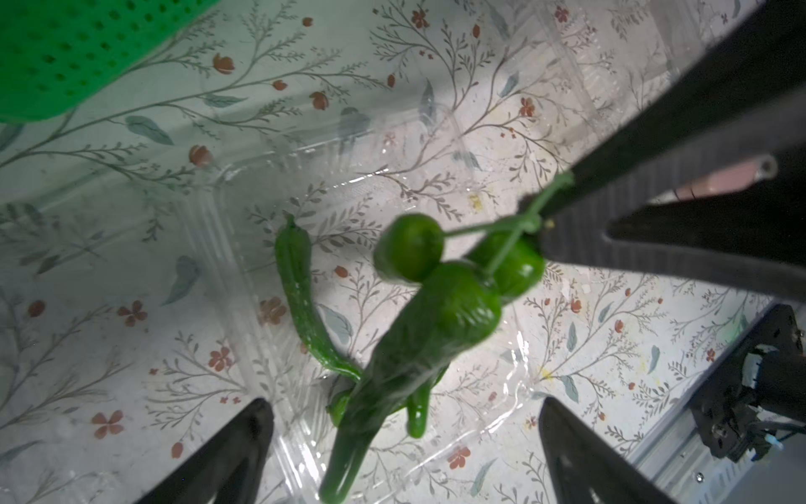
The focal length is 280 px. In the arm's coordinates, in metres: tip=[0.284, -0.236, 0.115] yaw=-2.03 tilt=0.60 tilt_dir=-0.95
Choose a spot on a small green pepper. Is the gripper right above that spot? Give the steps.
Small green pepper: at (286, 253)
Spot straight below the gripper: (356, 340)
Offset right in the picture ≈ -0.043 m
Offset up in the picture ≈ 0.053 m
Picture right, in the arm's axes = (cos(yaw), sin(yaw)) = (cos(-2.03), sin(-2.03)) = (-0.443, -0.896)
Picture up, in the arm's axes = (-sin(yaw), cos(yaw)) = (0.896, -0.443)
Move = offset right × picture right + offset up × picture up = -0.043 × (-0.443, -0.896) + 0.053 × (0.896, -0.443) = (0.067, 0.015) m
Goal = tip + move = (0.284, -0.236) + (0.067, 0.015) = (0.351, -0.221) m
Length of the move = √(0.067² + 0.015²) = 0.069 m
Lined up (within 0.02 m)? 0.069 ≥ 0.02, so no
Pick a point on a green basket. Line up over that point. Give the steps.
Green basket: at (71, 44)
Spot straight below the gripper: (356, 340)
Offset right in the picture ≈ -0.122 m
Offset up in the picture ≈ 0.128 m
Picture right, in the arm's axes = (cos(yaw), sin(yaw)) = (cos(-2.03), sin(-2.03)) = (-0.443, -0.896)
Picture up, in the arm's axes = (-sin(yaw), cos(yaw)) = (0.896, -0.443)
Move = offset right × picture right + offset up × picture up = -0.122 × (-0.443, -0.896) + 0.128 × (0.896, -0.443) = (0.169, 0.053) m
Goal = tip + move = (0.284, -0.236) + (0.169, 0.053) = (0.453, -0.183) m
Length of the move = √(0.169² + 0.053²) = 0.177 m
Lined up before the move (within 0.02 m)? 0.177 ≥ 0.02, so no
